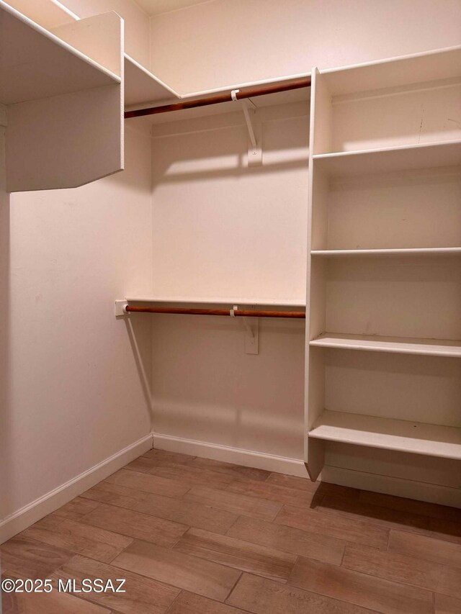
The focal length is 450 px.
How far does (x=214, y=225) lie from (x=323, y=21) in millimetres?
1172

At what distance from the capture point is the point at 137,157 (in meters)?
2.67

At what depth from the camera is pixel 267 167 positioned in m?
2.46

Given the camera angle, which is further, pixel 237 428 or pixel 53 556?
pixel 237 428

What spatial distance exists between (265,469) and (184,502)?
557mm

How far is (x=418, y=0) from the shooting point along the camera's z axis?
2102 millimetres

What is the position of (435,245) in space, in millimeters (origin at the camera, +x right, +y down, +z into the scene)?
(962, -287, 2129)

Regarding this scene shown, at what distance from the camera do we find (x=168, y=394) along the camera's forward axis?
9.28ft

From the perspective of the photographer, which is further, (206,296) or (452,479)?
(206,296)

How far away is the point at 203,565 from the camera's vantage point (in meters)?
1.72

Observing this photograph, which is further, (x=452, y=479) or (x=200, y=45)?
(x=200, y=45)

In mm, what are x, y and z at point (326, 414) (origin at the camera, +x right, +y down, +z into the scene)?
(488, 549, 2303)

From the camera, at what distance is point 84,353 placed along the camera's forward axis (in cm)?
228

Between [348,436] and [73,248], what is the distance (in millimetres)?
1554

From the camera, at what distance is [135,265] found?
2670 millimetres

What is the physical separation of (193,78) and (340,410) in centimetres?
203

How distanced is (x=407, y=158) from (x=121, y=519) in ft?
6.67

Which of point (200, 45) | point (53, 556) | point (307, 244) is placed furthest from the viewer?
point (200, 45)

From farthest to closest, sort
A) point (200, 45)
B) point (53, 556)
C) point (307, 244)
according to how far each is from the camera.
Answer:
point (200, 45) > point (307, 244) > point (53, 556)

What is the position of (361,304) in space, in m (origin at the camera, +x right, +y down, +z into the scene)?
(0.66, -0.01, 2.28)

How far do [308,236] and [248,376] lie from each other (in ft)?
3.08

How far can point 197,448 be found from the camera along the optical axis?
2729mm

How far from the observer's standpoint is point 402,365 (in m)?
2.22
